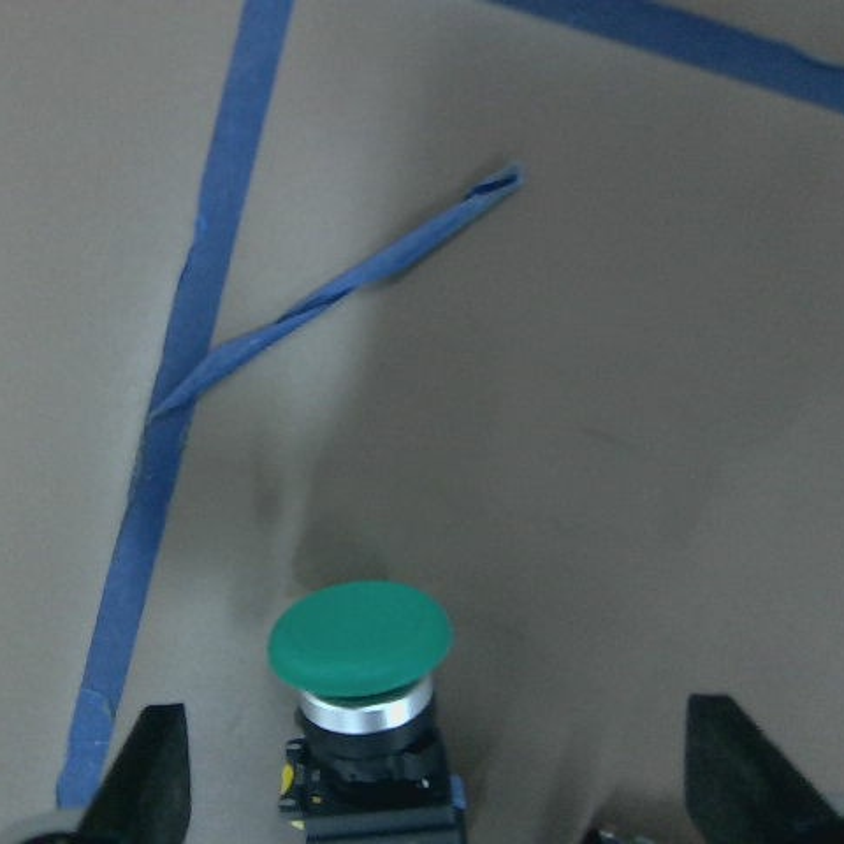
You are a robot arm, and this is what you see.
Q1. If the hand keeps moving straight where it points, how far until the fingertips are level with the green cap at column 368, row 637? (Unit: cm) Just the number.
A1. 0.8

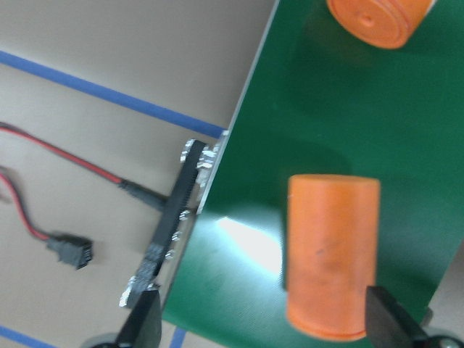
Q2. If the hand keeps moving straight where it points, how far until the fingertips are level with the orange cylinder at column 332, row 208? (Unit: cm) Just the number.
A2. 2.0

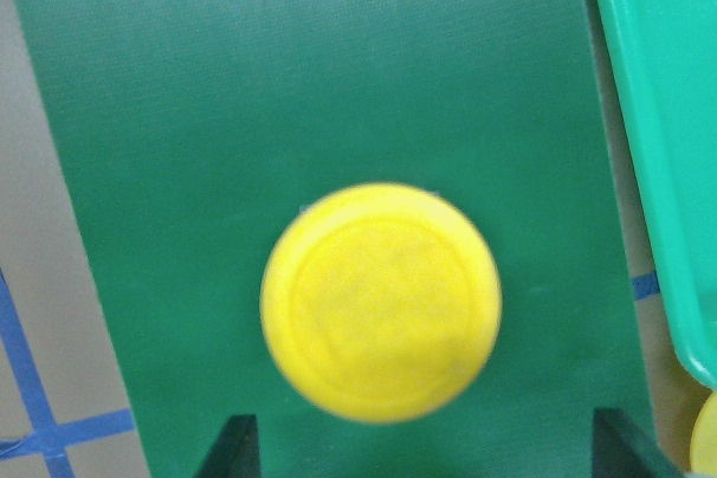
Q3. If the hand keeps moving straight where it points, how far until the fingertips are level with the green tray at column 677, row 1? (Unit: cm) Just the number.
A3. 6.8

